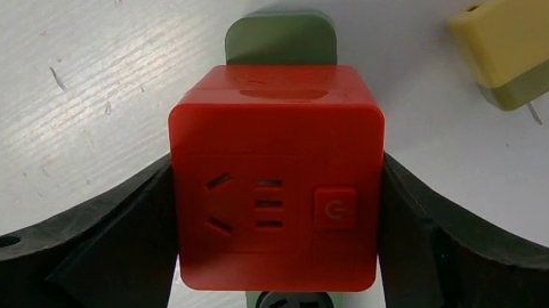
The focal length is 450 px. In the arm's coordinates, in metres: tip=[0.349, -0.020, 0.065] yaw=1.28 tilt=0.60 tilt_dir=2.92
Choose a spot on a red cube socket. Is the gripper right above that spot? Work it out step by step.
Red cube socket: at (279, 144)
Where the gripper would land: (278, 162)
Offset right in the image ≈ 0.004 m
Offset up in the image ≈ 0.019 m
Image right, in the arm's axes = (cos(yaw), sin(yaw)) = (cos(1.28), sin(1.28)) = (0.287, 0.958)
Image up, in the arm's axes = (-sin(yaw), cos(yaw)) = (-0.958, 0.287)
Move = offset right · image right + offset up · image up = 0.004 · (0.287, 0.958) + 0.019 · (-0.958, 0.287) = (-0.017, 0.009) m
Target = tip + move = (0.349, -0.020) + (-0.017, 0.009) = (0.332, -0.011) m
Length of the move = √((-0.017)² + 0.009²) = 0.019 m
Lined up (within 0.02 m)? 0.019 < 0.02, so yes
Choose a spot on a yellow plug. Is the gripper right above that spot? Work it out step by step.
Yellow plug: at (519, 40)
Where the gripper would land: (278, 162)
Offset right in the image ≈ 0.093 m
Offset up in the image ≈ 0.036 m
Image right, in the arm's axes = (cos(yaw), sin(yaw)) = (cos(1.28), sin(1.28)) = (0.287, 0.958)
Image up, in the arm's axes = (-sin(yaw), cos(yaw)) = (-0.958, 0.287)
Move = offset right · image right + offset up · image up = 0.093 · (0.287, 0.958) + 0.036 · (-0.958, 0.287) = (-0.008, 0.099) m
Target = tip + move = (0.349, -0.020) + (-0.008, 0.099) = (0.341, 0.079) m
Length of the move = √((-0.008)² + 0.099²) = 0.099 m
Lined up (within 0.02 m)? 0.099 ≥ 0.02, so no
